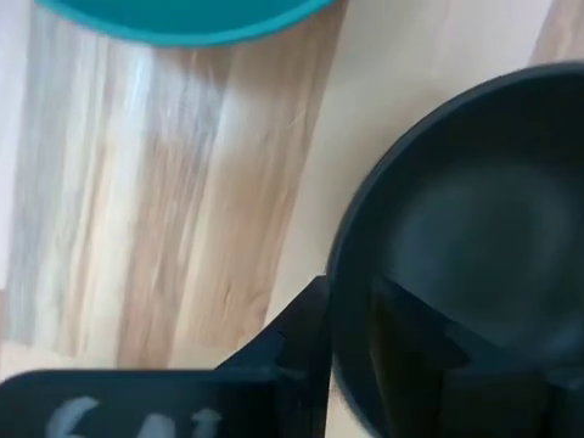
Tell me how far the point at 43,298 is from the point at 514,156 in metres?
0.231

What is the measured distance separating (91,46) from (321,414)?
18.2cm

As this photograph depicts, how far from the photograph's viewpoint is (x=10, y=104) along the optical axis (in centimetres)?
18.5

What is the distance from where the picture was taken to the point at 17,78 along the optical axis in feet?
0.598

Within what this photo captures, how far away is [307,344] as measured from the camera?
65 millimetres

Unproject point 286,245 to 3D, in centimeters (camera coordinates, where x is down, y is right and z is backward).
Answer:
(1.3, -0.2, -20.0)

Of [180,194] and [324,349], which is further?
[180,194]

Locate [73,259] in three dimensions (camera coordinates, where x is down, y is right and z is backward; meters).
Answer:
(0.021, -0.109, -0.202)

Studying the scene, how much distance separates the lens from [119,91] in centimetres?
18.4

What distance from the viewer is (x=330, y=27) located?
6.97 inches

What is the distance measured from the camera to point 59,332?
0.210m

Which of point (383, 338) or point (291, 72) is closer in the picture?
point (383, 338)

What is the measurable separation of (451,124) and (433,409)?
10.0 cm

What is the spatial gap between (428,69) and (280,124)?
7.4 centimetres

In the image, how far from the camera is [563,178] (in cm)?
15.2

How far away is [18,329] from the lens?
0.210 meters
